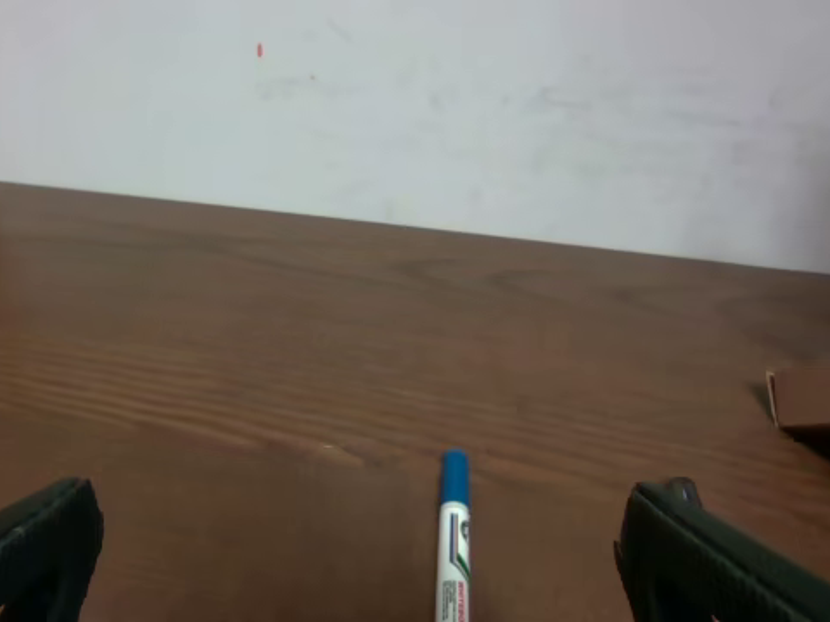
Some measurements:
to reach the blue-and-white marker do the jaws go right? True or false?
True.
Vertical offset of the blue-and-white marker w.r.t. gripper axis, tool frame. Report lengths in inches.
Down: 5.6 inches.
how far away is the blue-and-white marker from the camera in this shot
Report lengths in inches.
9.9 inches.
